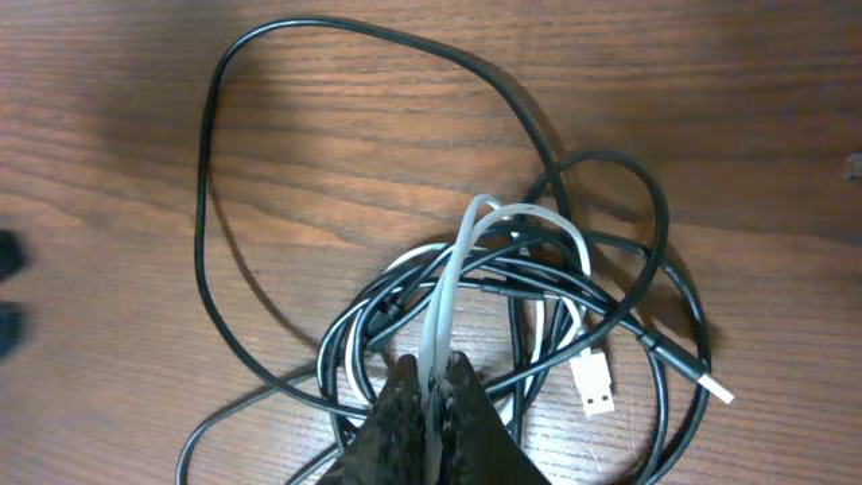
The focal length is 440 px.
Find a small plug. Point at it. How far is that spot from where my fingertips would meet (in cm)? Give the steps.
Where the fingertips would meet: at (425, 400), depth ~ 9.5 cm
Small plug: at (590, 371), depth ~ 18.2 cm
Ahead = object depth - fingertip depth = 18.2 - 9.5 = 8.7 cm
Right of the fingertips ~ 6.9 cm
Down from the fingertips ~ 2.0 cm
Straight-line distance = sqrt(ahead**2 + right**2 + down**2) = sqrt(8.7**2 + 6.9**2 + 2.0**2) = 11.3 cm
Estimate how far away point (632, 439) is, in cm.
18.3
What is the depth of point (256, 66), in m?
0.242
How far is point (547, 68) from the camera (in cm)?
20.0
